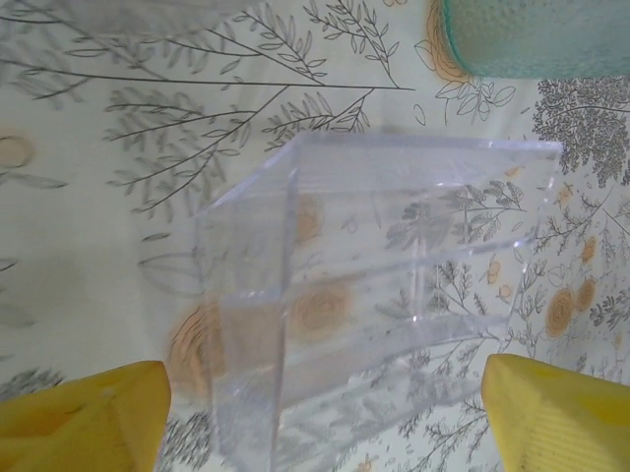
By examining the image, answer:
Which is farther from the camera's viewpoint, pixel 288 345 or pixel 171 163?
pixel 288 345

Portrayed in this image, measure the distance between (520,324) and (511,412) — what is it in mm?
201

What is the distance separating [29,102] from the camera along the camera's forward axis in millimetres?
100

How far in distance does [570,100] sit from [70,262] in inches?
11.22

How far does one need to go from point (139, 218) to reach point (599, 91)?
0.996 ft

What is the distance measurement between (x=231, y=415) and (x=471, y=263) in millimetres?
147

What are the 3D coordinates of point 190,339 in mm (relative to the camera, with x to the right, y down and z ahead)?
(-45, 36, 134)

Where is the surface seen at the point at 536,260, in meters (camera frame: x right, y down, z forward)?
(0.146, 0.016, 0.254)

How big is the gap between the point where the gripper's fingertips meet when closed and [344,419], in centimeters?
10.3

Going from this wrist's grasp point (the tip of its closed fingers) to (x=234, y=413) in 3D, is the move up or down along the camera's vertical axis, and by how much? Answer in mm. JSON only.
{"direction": "down", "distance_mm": 34}

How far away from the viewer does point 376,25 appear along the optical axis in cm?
15.4

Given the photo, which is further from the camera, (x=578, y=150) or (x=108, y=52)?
(x=578, y=150)

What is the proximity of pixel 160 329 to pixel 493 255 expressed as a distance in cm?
18.6

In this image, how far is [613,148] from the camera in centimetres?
29.0

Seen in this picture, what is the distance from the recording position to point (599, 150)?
27.7cm

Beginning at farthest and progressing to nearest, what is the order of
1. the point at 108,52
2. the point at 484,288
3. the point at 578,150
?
the point at 578,150 → the point at 484,288 → the point at 108,52

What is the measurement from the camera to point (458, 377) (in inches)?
8.96

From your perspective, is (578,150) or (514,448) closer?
(514,448)

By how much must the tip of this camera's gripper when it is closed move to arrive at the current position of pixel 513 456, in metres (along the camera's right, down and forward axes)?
(0.040, 0.013, -0.012)

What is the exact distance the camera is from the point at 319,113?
146 mm

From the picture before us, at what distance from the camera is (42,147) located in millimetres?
103

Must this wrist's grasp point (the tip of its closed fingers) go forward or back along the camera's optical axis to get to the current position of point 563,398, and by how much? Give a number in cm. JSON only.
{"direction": "back", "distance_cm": 2.5}

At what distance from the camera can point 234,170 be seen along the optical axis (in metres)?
0.133

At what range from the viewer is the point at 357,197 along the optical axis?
6.30 inches

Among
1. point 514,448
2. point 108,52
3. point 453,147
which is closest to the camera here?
point 514,448

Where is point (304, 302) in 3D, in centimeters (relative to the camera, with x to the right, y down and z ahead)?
(-0.6, 2.7, 15.8)

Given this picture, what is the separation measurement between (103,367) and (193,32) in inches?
4.27
